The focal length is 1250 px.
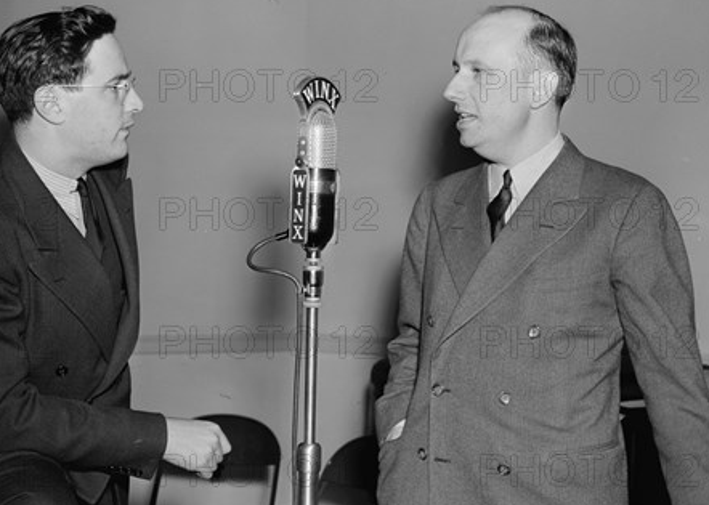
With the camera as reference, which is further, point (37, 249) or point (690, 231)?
point (690, 231)

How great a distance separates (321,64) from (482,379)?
3372 millimetres

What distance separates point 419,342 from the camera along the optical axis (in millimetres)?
3022

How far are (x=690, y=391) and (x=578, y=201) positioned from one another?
0.48 m

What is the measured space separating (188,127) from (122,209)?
2547 millimetres

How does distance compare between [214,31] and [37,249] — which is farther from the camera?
[214,31]

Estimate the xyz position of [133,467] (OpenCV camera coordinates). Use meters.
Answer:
(-0.52, 0.51, 2.93)

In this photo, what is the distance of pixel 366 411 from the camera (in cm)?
594

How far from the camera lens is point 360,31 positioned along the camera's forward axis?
5844 mm

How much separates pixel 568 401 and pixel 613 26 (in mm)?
3167

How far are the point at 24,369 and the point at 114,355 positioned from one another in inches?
11.9

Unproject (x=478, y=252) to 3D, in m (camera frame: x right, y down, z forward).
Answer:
(0.28, 0.00, 2.84)

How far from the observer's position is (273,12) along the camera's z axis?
5.90m

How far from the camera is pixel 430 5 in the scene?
576 centimetres

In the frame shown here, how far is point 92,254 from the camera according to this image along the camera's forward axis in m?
3.05

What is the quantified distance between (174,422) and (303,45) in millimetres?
3300

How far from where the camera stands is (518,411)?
2.71 m

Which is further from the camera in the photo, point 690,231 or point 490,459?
point 690,231

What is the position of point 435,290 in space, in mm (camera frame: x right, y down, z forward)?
(186, 88, 2883)

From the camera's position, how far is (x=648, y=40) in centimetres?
546

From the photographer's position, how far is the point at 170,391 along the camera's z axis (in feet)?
19.1
